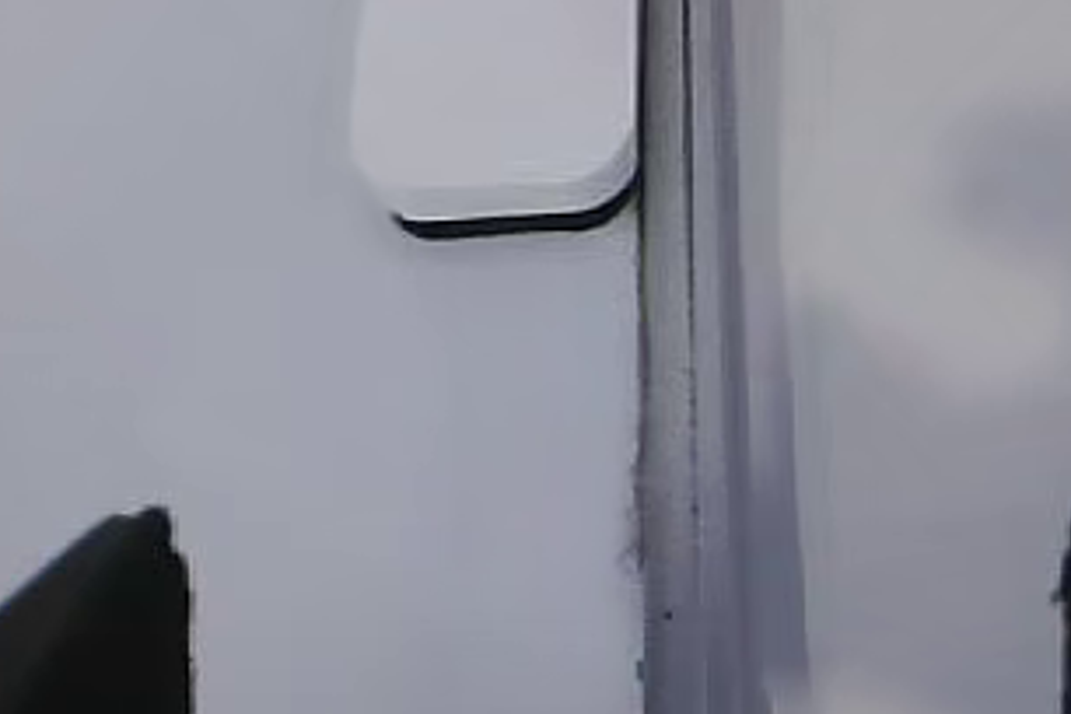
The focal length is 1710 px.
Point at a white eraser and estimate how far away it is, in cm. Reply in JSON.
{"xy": [498, 57], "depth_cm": 36.0}
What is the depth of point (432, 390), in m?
0.345
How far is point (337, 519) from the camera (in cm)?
33.0
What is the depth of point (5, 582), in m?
0.331
